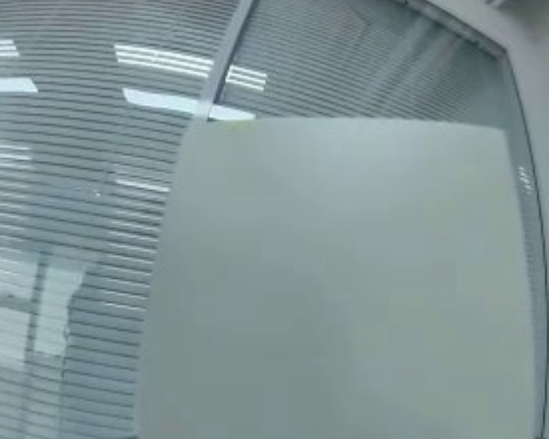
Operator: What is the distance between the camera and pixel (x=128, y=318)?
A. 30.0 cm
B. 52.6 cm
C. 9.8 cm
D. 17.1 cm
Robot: B.
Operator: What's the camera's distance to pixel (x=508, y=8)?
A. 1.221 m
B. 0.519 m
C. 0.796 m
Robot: A.
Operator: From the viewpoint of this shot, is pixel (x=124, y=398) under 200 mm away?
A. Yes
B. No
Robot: B.
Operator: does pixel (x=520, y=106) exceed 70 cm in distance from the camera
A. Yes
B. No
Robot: A.
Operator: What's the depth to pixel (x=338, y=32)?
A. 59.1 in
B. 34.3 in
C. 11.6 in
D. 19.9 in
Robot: B.
